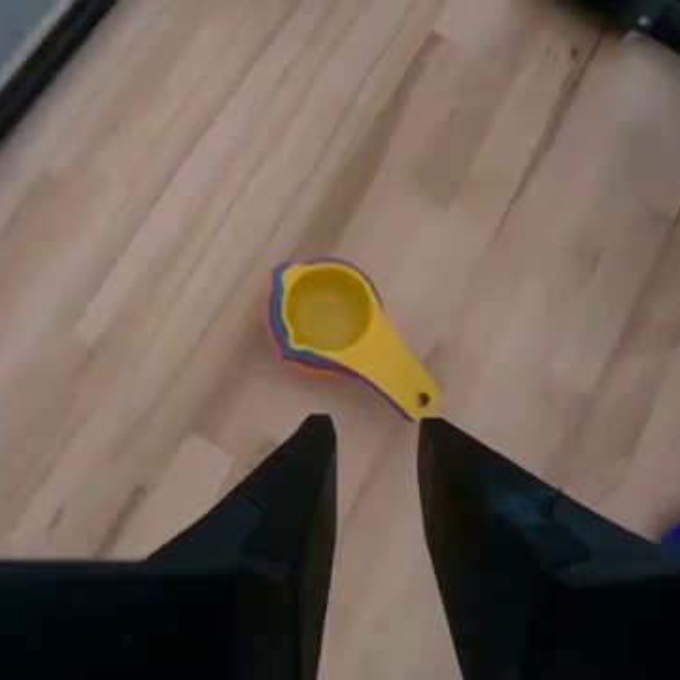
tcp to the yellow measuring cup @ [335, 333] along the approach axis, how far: 31.7 cm
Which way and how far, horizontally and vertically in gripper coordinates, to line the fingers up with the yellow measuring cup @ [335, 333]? Left 0.9 cm, down 8.5 cm
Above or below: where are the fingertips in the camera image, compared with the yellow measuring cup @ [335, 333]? Below
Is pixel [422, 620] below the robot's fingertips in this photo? Yes
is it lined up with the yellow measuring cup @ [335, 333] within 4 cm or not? No
